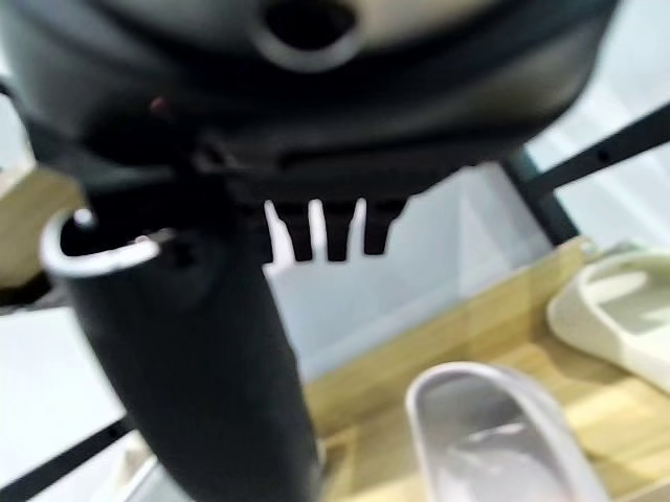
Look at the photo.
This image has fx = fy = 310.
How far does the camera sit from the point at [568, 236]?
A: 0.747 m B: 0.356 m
B: 0.356 m
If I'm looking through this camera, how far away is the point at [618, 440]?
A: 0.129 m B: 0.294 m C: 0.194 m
C: 0.194 m
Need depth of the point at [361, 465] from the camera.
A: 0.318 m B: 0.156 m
A: 0.318 m
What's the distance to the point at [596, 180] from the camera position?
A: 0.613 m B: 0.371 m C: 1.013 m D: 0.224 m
B: 0.371 m
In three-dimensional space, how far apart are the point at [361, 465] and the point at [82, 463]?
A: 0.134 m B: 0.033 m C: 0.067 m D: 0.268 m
D: 0.268 m
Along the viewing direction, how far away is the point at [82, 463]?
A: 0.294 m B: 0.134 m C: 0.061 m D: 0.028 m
A: 0.294 m
